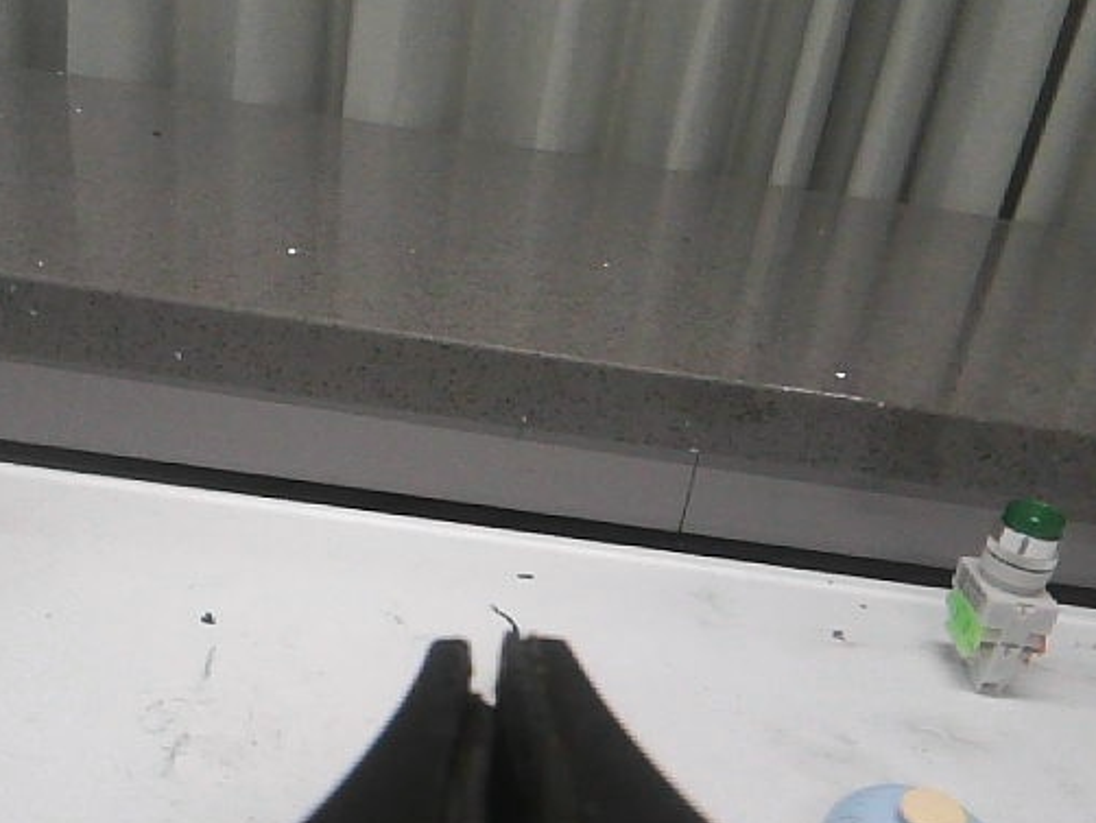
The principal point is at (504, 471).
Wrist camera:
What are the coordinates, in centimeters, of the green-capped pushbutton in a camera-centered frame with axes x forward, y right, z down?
[44.9, 20.9, 5.2]

